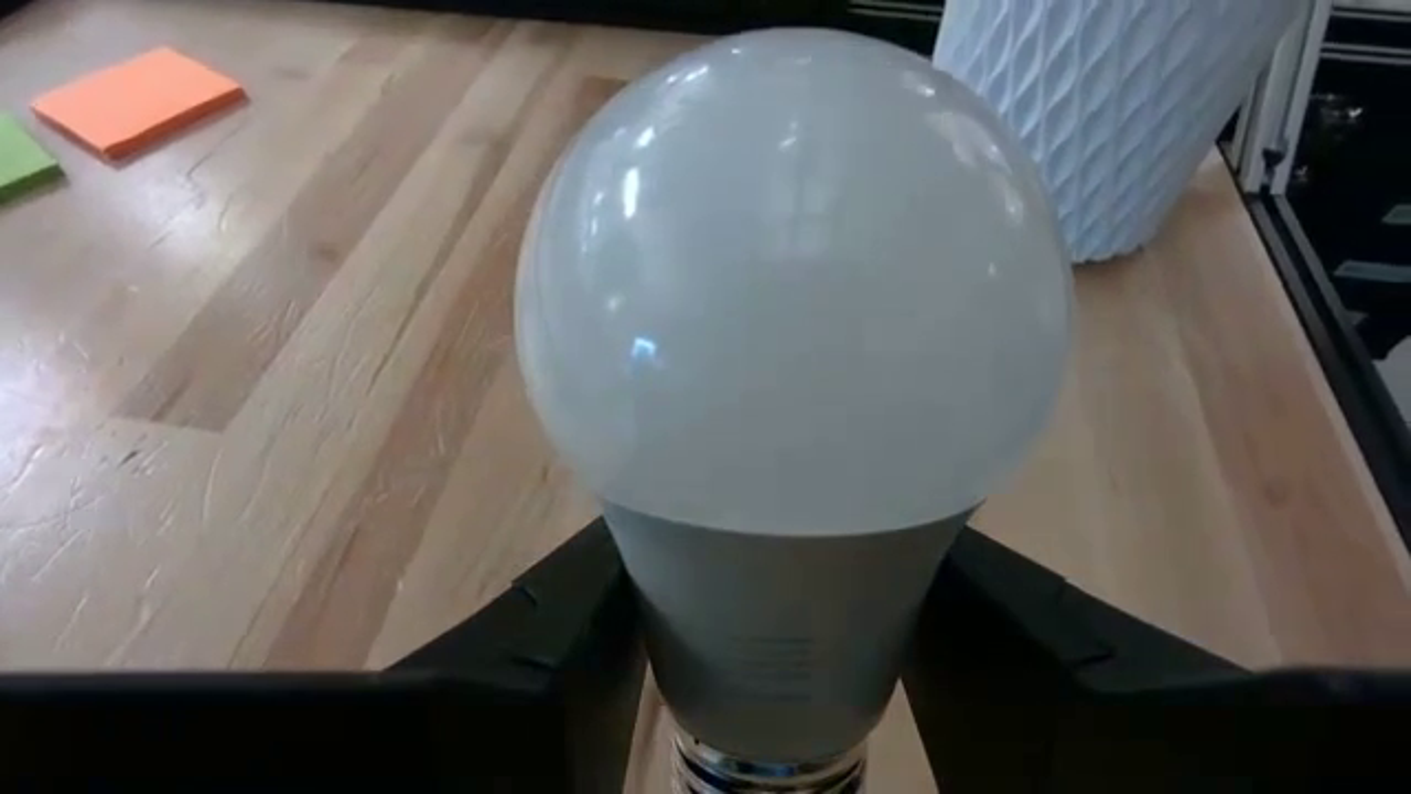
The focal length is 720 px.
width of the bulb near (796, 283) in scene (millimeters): 46
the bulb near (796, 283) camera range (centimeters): 5.4
